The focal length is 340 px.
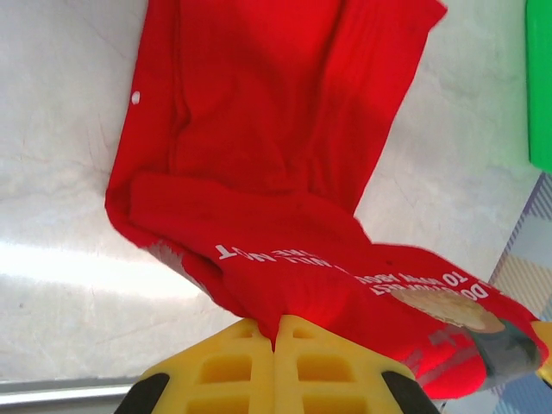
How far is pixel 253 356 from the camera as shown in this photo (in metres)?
0.07

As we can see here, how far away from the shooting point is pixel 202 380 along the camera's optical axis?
2.67 inches

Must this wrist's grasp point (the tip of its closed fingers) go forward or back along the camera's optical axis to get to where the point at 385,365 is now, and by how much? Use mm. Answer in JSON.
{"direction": "back", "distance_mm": 28}

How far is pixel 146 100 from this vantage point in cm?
21.1

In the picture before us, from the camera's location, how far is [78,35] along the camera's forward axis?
185 millimetres

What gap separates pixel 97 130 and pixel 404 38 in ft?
0.93

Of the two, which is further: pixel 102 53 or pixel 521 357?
pixel 102 53

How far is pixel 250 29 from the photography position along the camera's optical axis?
232mm

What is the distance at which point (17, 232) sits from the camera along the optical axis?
19.6 cm

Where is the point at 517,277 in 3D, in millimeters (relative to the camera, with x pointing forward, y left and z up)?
(662, -486, -137)

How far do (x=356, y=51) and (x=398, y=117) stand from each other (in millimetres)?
95

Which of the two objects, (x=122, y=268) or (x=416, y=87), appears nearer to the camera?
(x=122, y=268)

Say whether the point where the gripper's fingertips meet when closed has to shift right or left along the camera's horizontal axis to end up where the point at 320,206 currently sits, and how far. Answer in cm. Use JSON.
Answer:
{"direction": "right", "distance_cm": 4.2}

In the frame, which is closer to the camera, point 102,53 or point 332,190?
point 102,53

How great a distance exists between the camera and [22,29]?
6.76 inches

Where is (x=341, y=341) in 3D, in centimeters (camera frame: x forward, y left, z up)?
(7.5, -1.6, -3.0)

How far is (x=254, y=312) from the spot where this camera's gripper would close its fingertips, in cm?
1.1

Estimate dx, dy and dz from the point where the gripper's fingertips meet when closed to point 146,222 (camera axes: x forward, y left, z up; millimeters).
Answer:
(101, 72, 27)

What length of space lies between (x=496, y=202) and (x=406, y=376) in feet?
1.94

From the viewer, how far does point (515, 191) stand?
571 millimetres

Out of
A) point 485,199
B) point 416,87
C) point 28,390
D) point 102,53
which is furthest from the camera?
point 485,199

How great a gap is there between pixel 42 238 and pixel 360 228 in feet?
0.81

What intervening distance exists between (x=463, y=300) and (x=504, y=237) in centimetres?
55.0

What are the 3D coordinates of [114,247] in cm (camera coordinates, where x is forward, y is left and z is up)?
(22.9, 10.7, -2.7)

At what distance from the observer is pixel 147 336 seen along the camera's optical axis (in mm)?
264

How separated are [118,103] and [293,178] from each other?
14.3 centimetres

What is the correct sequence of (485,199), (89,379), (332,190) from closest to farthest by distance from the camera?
1. (89,379)
2. (332,190)
3. (485,199)
